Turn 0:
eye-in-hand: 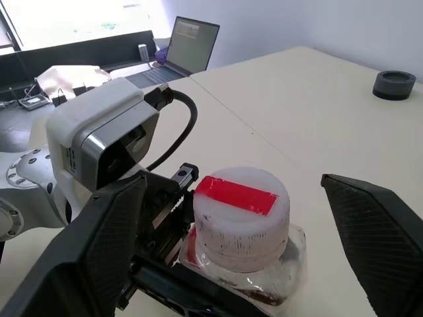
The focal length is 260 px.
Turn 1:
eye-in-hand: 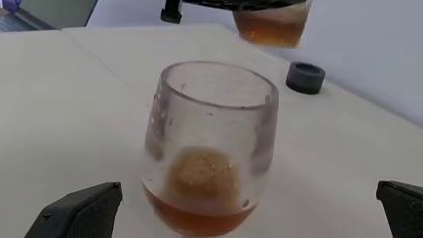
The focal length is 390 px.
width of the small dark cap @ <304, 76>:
6 centimeters.
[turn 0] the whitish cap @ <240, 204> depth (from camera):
10 centimeters.
